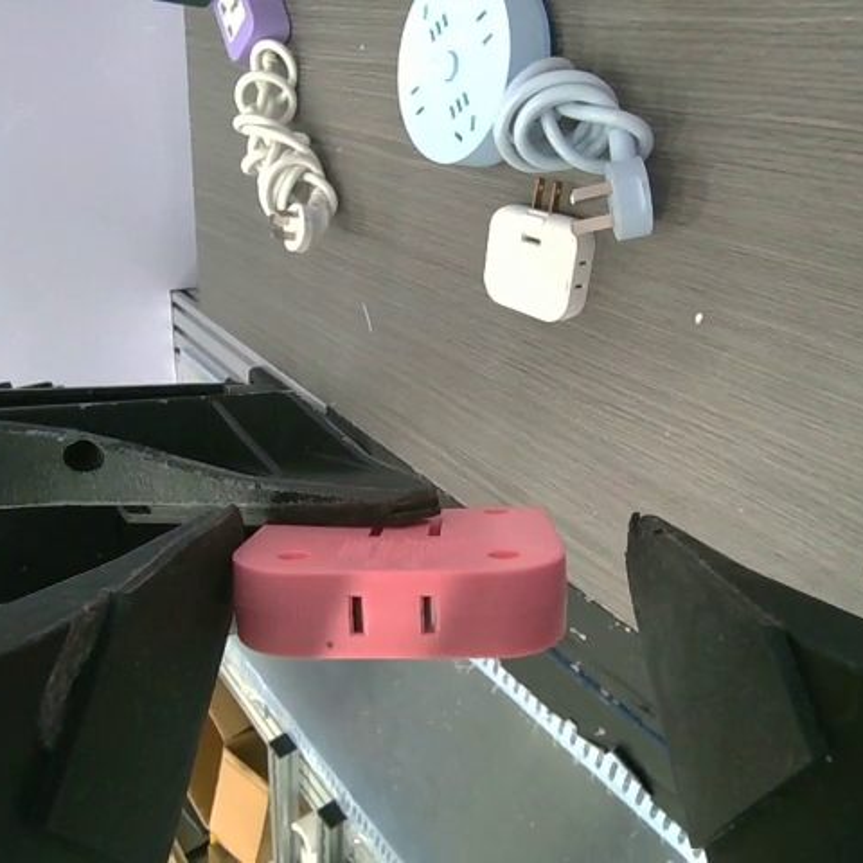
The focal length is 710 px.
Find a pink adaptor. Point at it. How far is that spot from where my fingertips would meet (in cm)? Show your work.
Where the fingertips would meet: at (429, 516), depth ≈ 14.9 cm
Pink adaptor: at (470, 583), depth ≈ 12.5 cm
Forward = object depth − fingertip depth = 12.5 − 14.9 = -2.4 cm
Right of the fingertips ≈ 0.8 cm
Down from the fingertips ≈ 0.9 cm
Distance = √(forward² + right² + down²) = √((-2.4)² + 0.8² + 0.9²) = 2.7 cm
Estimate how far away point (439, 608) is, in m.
0.12
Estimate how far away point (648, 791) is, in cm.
44.0
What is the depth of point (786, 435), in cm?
32.0
